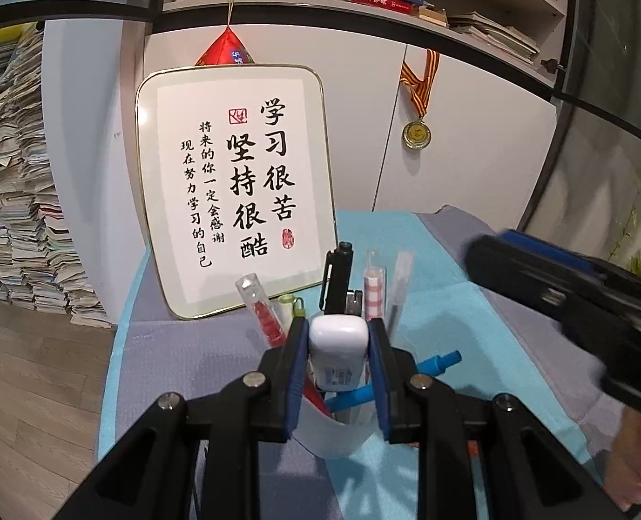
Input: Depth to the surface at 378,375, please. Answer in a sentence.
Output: It's roughly 8.7cm from the lens.
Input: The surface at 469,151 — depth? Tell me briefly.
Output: 60.4cm or so.
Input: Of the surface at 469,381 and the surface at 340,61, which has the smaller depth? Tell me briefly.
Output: Looks like the surface at 469,381.
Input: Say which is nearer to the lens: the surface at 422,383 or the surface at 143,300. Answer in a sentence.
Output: The surface at 422,383 is the nearer one.
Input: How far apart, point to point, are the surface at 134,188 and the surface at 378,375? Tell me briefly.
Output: Straight line: 60.6cm.
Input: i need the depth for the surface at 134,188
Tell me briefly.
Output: Estimated at 49.3cm.
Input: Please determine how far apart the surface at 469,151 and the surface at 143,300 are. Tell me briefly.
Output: Looks like 72.6cm.
